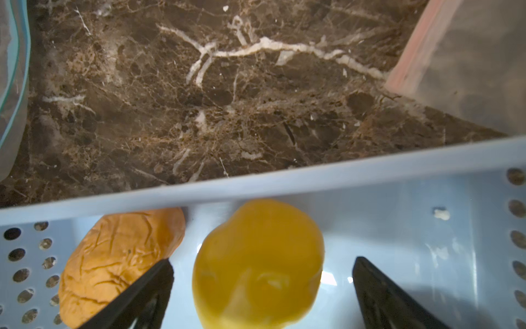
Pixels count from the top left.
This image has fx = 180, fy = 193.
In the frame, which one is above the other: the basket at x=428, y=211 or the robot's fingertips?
the basket at x=428, y=211
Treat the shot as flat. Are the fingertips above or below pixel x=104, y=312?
above
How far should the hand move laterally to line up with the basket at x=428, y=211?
0.104 metres to the right
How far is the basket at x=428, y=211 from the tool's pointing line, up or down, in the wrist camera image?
0.011 metres up
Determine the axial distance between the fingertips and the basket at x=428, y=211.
about 0.029 metres
